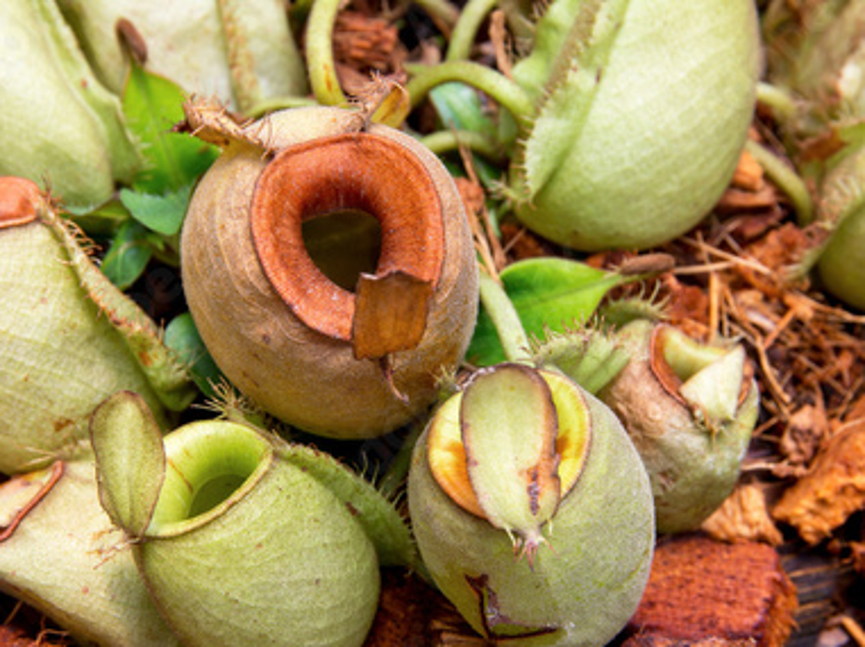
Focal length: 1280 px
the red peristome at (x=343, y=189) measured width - 1.3 inches
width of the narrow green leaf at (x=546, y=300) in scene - 0.5 inches
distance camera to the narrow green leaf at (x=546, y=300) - 9.0 inches
